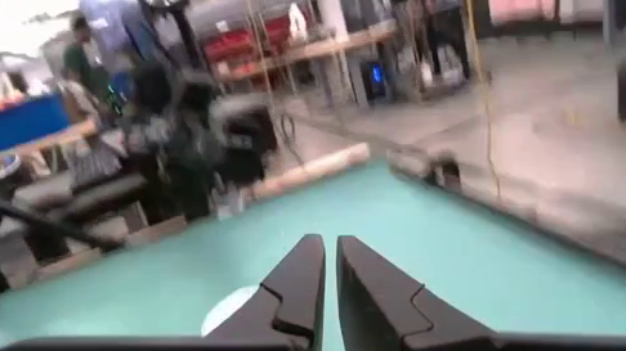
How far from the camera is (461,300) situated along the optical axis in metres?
0.47

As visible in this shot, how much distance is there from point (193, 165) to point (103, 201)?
430mm

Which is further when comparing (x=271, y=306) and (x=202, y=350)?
(x=271, y=306)

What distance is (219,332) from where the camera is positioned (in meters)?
0.06

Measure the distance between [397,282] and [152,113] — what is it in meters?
0.53

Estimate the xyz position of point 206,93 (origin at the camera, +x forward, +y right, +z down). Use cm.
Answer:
(55.4, -14.4, -11.1)

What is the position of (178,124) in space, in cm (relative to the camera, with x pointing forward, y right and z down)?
(52.4, -17.3, -6.6)

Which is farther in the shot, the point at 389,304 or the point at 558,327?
the point at 558,327

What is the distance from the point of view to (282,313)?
0.06 meters

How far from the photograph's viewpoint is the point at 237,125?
564mm

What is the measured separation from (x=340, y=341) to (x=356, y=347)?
0.39m

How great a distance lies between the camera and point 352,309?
0.09m

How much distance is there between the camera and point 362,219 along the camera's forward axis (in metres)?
0.73

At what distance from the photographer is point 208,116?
0.55 meters

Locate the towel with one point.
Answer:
(229, 313)

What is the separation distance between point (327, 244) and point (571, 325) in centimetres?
35.0

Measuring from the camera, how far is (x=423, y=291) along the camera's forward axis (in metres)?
0.07
